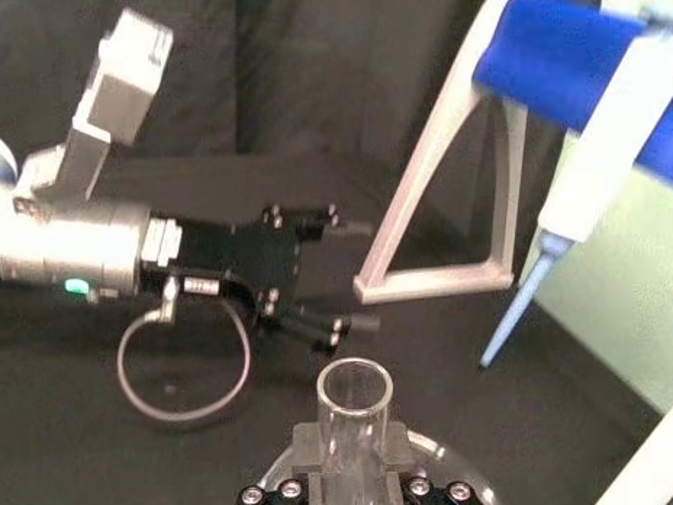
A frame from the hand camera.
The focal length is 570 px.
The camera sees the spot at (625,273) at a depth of 803 millimeters.
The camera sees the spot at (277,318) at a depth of 337 millimeters.
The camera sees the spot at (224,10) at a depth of 674 millimeters.
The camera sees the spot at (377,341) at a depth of 486 millimeters.
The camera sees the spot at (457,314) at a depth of 533 millimeters.
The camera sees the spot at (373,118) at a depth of 827 millimeters.
